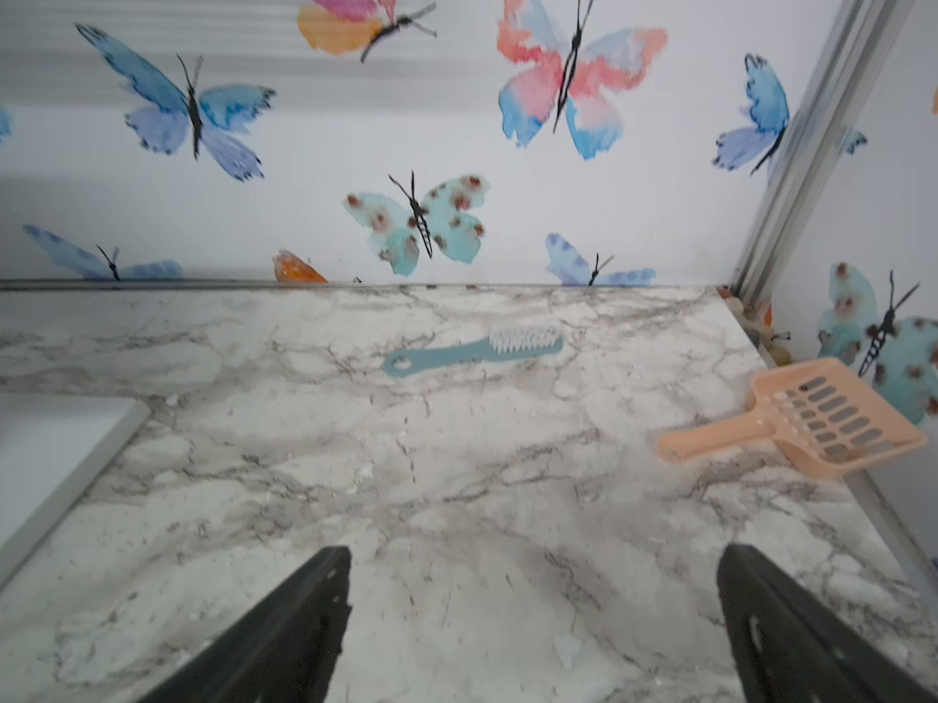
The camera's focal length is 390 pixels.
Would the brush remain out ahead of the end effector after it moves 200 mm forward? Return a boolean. true
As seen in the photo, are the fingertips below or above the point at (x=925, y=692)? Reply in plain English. The fingertips appear above the point at (x=925, y=692) in the photo.
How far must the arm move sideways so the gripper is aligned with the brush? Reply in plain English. It comes to 53 mm left.
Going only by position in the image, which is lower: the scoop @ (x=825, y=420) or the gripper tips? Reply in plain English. The gripper tips are lower in the image.
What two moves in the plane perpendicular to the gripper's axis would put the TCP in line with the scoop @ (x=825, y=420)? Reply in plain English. It's 238 mm right and 102 mm down in the gripper's frame.
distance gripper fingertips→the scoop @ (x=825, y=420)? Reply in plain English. roughly 328 mm
